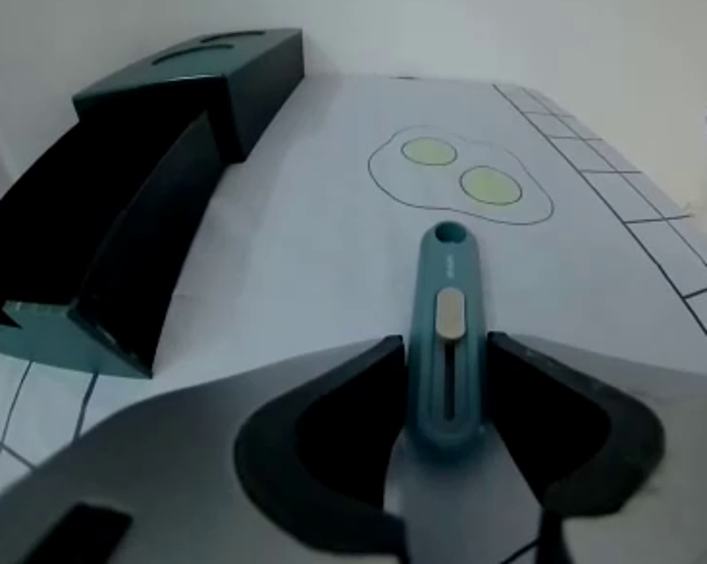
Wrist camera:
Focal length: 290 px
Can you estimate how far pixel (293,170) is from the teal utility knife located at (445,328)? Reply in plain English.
Roughly 15.5 cm.

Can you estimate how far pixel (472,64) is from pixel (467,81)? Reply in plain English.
Roughly 2.8 cm.

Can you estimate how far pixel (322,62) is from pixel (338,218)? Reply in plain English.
Roughly 30.1 cm.

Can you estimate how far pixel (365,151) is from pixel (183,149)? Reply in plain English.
Roughly 12.7 cm.

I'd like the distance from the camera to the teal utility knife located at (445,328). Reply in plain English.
Somewhere near 10.7 cm.

